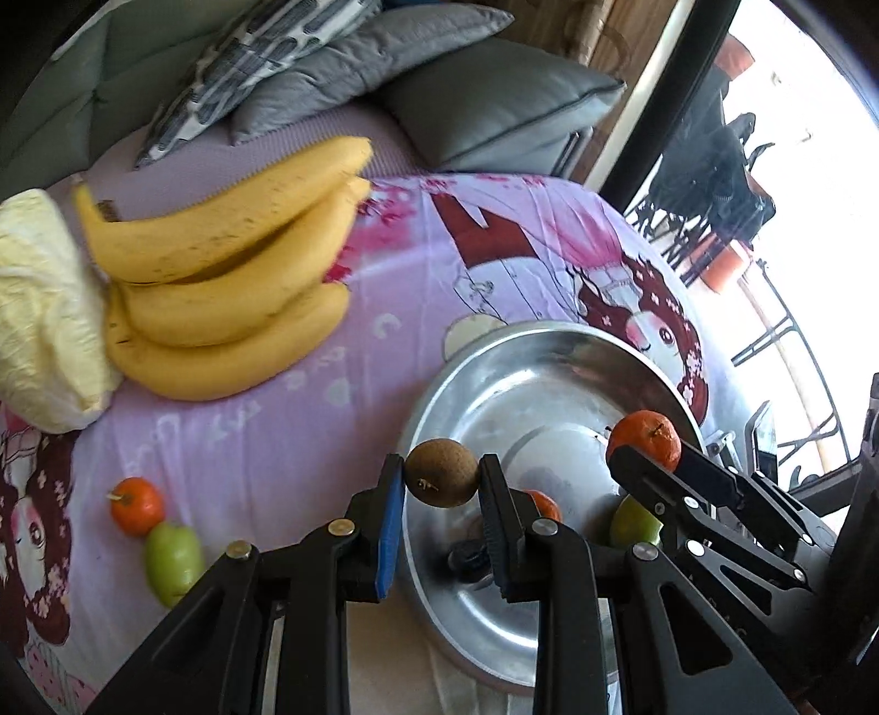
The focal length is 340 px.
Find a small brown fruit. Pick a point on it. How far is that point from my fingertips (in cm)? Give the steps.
Where the fingertips would meet: at (437, 466), depth ~ 13.1 cm
Small brown fruit: at (440, 470), depth ~ 10.8 cm
Forward = object depth - fingertip depth = 10.8 - 13.1 = -2.3 cm
Right of the fingertips ~ 0.1 cm
Down from the fingertips ~ -0.5 cm
Distance = sqrt(forward**2 + right**2 + down**2) = sqrt((-2.3)**2 + 0.1**2 + (-0.5)**2) = 2.4 cm
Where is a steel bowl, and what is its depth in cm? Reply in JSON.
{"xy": [538, 395], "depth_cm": 22.3}
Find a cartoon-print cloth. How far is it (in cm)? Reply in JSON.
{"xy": [444, 259], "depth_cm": 27.0}
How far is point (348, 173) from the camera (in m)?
0.169
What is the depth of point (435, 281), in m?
0.257
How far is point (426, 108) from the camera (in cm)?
33.7
